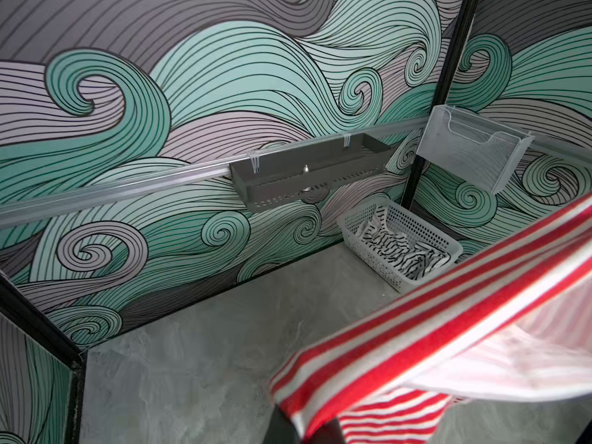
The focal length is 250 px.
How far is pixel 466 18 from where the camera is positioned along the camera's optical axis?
0.72 metres

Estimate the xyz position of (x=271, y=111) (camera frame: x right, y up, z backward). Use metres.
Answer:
(-0.059, 0.248, -0.607)

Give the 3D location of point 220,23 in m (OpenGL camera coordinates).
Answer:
(-0.139, 0.344, -0.475)

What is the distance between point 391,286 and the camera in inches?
31.44

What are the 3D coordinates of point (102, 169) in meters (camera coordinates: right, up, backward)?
(-0.379, 0.095, -0.500)

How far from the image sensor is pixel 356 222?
95.2 centimetres

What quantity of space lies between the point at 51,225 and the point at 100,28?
1.174ft

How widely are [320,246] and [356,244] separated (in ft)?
0.51

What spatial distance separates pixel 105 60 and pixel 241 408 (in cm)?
67.9

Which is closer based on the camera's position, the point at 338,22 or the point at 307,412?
the point at 307,412

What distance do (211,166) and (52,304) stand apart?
1.553 ft

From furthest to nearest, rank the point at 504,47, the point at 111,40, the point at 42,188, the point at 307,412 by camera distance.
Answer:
the point at 504,47
the point at 42,188
the point at 111,40
the point at 307,412

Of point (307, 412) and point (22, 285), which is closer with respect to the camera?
point (307, 412)

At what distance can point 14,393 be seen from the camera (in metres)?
0.47

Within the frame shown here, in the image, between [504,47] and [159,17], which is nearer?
[159,17]

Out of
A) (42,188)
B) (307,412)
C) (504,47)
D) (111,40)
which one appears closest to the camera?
(307,412)

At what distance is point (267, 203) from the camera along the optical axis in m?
0.54

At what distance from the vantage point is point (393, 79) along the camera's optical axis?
73.4 centimetres

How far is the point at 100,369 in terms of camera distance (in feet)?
2.02

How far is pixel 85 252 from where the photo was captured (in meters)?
0.57

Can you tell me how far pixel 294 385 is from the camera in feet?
0.25

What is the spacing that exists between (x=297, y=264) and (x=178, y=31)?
2.148 ft

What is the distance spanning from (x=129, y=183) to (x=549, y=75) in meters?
1.01
